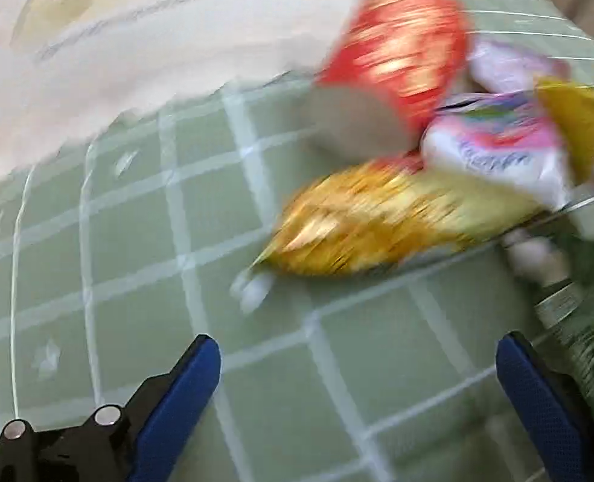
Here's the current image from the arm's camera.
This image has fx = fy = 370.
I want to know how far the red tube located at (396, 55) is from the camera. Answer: I'd estimate 0.132m.
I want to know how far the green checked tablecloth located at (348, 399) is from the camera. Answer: I'd estimate 0.117m.
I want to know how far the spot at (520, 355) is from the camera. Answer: I'd estimate 0.088m.
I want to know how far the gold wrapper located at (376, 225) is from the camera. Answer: I'd estimate 0.120m.
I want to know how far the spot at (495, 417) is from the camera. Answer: I'd estimate 0.108m.
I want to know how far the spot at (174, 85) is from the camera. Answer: I'd estimate 0.215m.
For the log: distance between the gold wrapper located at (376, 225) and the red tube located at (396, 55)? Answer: Looks like 0.072m.
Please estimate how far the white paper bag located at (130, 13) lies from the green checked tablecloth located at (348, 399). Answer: 0.254m or so.
